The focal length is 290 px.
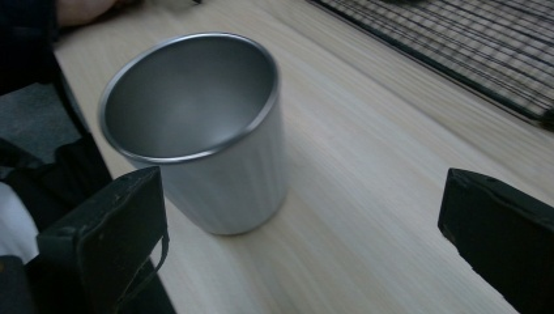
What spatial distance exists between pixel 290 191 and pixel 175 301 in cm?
10.4

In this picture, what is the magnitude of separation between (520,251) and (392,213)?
0.443 feet

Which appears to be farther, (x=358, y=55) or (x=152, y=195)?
(x=358, y=55)

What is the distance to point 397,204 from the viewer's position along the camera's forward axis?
0.648 ft

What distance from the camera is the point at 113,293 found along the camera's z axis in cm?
6.2

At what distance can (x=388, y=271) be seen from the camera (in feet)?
0.573

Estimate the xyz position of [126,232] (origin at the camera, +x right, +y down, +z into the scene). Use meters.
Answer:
(-0.035, 0.017, 0.065)

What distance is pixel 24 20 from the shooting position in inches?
13.36

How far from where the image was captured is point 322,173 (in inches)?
8.56

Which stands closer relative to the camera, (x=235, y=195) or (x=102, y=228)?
(x=102, y=228)

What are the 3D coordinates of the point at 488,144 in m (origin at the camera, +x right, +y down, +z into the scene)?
(0.163, -0.009, 0.217)

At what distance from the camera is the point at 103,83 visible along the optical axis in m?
0.311

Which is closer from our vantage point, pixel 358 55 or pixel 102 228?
pixel 102 228

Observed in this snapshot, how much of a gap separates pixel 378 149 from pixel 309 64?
0.393 feet

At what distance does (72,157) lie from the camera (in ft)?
1.029

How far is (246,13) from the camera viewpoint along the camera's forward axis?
14.15 inches

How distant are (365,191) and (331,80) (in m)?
0.120

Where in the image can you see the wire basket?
[457, 46]
